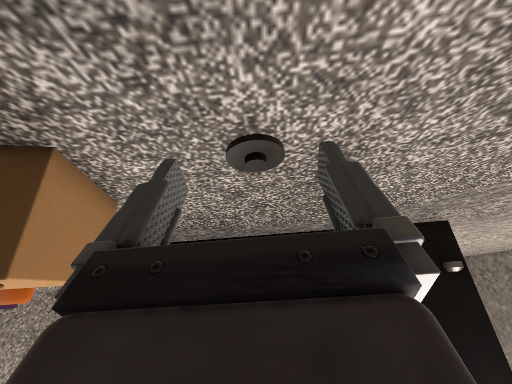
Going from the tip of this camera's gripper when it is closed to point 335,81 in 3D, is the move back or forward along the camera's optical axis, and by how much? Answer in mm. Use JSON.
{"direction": "forward", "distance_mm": 22}

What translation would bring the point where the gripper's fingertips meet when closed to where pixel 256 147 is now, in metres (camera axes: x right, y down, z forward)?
(0.005, -0.032, 0.085)

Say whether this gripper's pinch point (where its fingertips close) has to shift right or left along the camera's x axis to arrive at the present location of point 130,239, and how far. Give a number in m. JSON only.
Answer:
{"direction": "left", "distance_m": 0.047}

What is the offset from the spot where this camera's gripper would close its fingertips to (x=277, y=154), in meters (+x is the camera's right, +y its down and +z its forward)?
(0.030, -0.027, 0.101)

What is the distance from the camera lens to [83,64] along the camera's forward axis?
0.490 ft

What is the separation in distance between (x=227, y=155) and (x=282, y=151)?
2.49 inches

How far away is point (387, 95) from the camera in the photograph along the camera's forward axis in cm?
19.2

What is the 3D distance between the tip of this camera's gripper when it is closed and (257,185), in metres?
0.196

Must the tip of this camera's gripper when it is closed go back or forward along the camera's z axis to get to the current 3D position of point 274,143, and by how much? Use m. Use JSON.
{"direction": "forward", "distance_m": 0.081}

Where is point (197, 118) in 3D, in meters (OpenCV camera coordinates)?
(-0.055, -0.069, 0.203)

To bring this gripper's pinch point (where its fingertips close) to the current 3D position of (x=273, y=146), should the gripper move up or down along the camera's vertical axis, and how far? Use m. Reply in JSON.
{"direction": "up", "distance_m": 0.033}

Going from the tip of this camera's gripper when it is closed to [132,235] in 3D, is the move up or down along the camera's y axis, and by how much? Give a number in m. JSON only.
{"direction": "down", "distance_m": 0.035}

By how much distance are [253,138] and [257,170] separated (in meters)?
0.049

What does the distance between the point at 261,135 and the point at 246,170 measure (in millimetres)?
66

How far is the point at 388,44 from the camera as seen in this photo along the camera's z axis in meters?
0.150

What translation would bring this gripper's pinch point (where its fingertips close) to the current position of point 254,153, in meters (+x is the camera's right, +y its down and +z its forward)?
(0.003, -0.027, 0.093)

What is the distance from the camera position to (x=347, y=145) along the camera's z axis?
0.260 m

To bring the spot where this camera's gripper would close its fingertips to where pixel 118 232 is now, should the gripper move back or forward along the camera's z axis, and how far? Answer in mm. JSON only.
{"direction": "back", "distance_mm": 60}

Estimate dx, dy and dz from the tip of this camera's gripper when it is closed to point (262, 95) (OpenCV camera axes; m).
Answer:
(0.010, -0.065, 0.031)

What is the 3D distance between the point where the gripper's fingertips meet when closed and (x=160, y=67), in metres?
0.096
